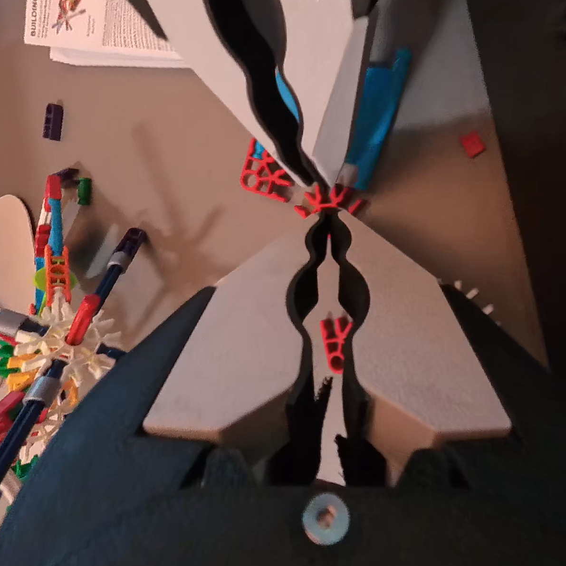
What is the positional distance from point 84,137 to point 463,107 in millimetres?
236

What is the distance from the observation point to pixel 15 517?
0.200ft

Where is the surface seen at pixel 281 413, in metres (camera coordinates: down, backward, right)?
(0.023, -0.071, 0.001)

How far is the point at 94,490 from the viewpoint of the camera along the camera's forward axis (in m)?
0.063

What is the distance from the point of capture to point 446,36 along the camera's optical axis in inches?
5.11

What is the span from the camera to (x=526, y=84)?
105mm

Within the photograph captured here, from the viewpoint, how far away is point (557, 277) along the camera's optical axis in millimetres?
110

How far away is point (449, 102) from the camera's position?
0.133 meters

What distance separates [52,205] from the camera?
9.63 inches

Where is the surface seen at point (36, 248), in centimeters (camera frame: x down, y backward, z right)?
(-2.5, -27.9, -16.0)

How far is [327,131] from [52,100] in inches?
9.78

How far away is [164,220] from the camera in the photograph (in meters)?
0.226

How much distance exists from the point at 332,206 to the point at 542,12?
96mm

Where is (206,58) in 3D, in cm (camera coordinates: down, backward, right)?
(-6.7, -11.2, -2.1)

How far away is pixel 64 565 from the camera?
52 mm
